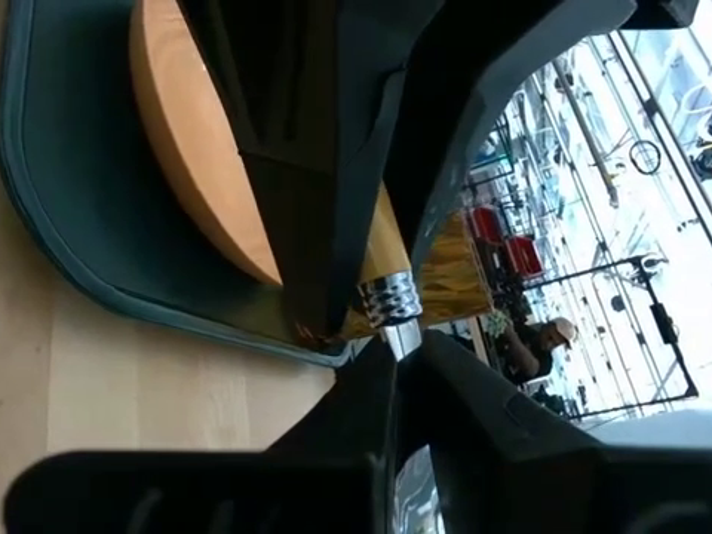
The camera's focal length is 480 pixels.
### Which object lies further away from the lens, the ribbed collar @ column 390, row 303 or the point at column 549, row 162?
the point at column 549, row 162

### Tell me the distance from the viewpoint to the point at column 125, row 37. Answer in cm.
29.4 cm

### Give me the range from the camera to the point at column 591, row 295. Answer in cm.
356.3 cm

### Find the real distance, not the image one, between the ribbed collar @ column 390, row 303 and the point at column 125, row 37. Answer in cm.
28.9 cm

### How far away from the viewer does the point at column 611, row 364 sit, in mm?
3398 mm

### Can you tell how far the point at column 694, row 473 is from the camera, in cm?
3.5 cm

